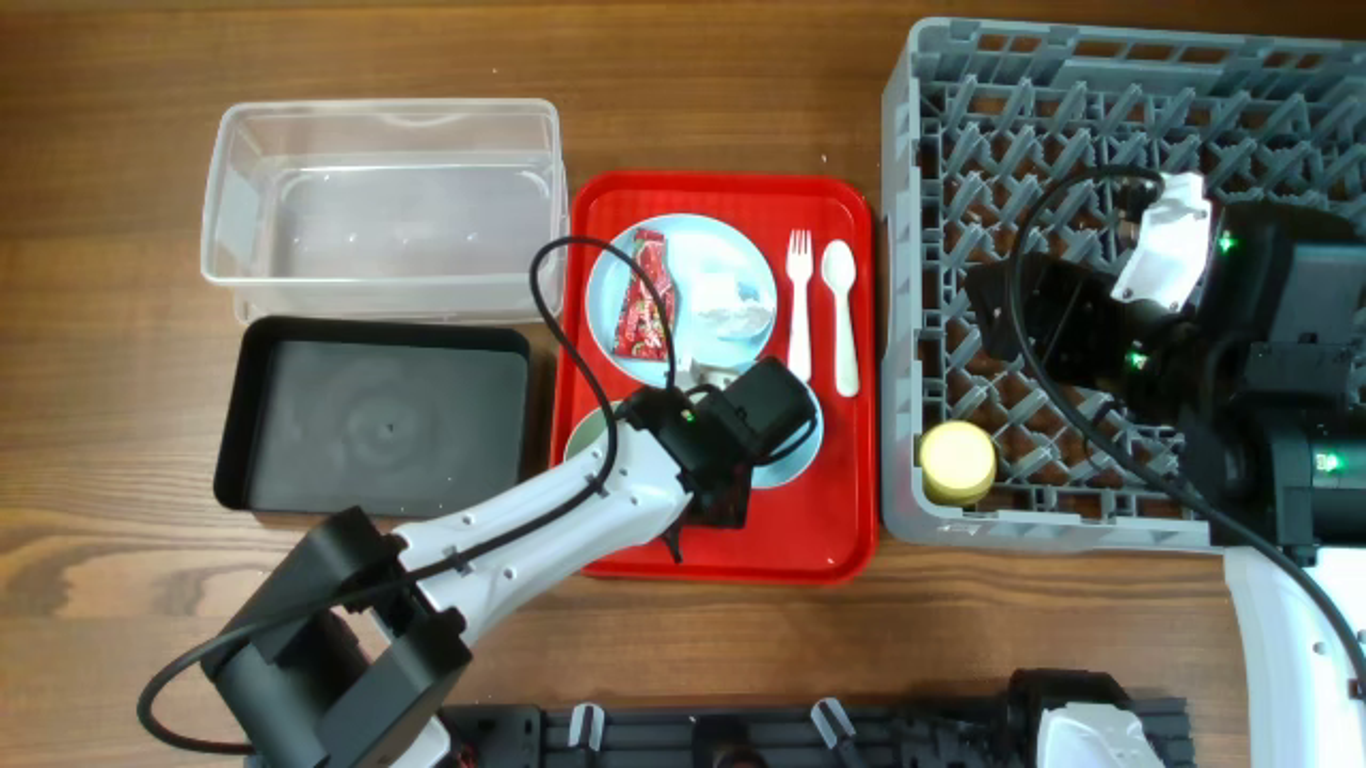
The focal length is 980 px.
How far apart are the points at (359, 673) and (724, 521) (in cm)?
35.0
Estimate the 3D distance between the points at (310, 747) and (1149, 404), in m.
0.457
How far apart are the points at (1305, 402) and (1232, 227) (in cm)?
9.0
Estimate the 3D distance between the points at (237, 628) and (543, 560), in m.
0.141
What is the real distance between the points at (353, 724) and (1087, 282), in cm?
44.3
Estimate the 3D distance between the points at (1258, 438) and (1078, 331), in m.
0.148
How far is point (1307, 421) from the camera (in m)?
0.427
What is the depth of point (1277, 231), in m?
0.448
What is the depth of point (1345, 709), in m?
0.399
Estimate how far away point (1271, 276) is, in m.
0.451
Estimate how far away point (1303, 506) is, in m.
0.413
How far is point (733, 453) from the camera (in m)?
0.593
